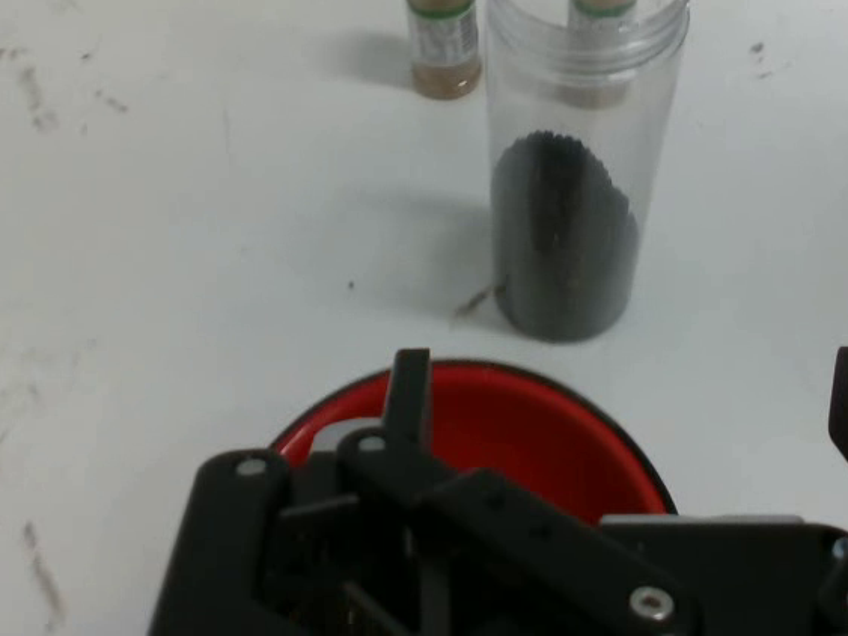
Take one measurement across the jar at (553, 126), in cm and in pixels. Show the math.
Real size ≈ 6.0 cm
Opposite edges: (488, 126), (664, 126)
Size in the image = 664 − 488 = 176 px
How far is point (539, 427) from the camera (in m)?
0.33
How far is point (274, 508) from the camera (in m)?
0.12
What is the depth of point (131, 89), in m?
0.50
